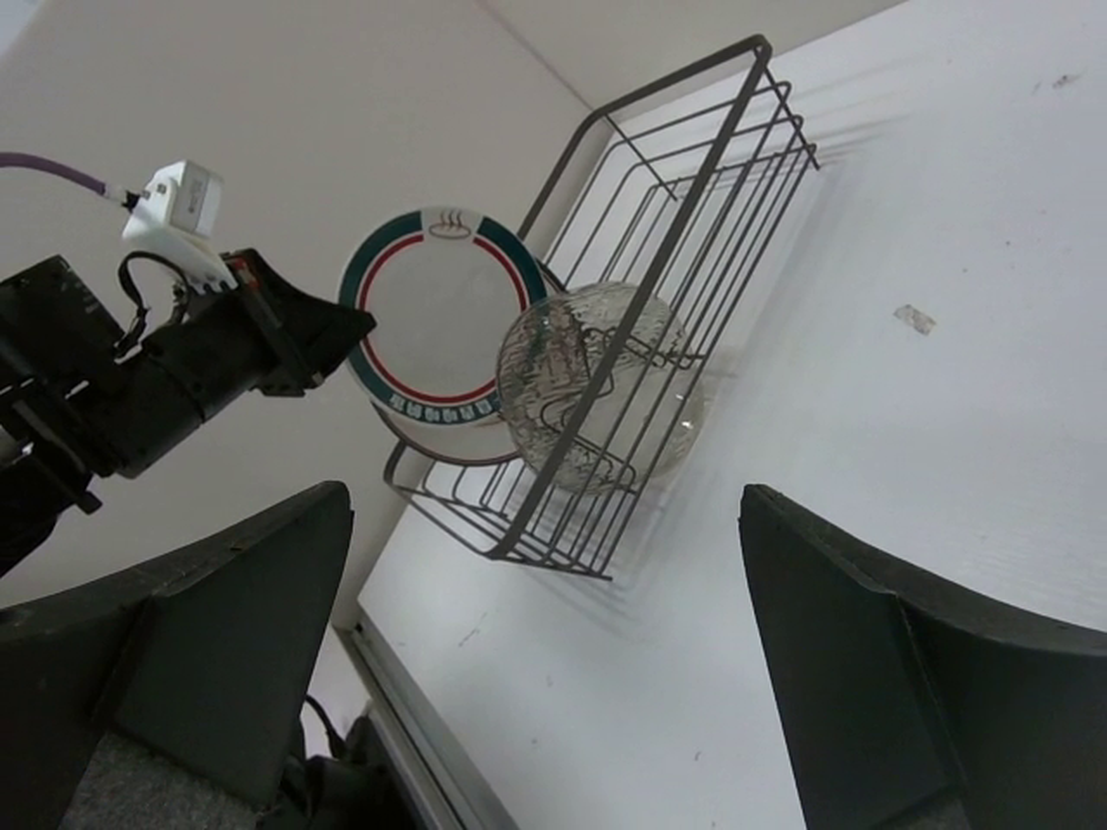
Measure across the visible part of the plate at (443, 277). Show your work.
Physical size ≈ 17.4 cm
Edges: (393, 413), (473, 212)
Size in the image = √((473 − 393)² + (413 − 212)²) = 216 px
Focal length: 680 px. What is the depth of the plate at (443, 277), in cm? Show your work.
Depth = focal length × physical size ÷ size in the image = 680 × 17.4 ÷ 216 = 54.8 cm
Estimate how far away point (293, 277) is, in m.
0.742
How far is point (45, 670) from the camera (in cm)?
6.3
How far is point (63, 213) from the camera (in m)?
0.636
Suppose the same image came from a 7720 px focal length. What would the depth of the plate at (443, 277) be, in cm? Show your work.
Depth = focal length × physical size ÷ size in the image = 7720 × 17.4 ÷ 216 = 621.9 cm
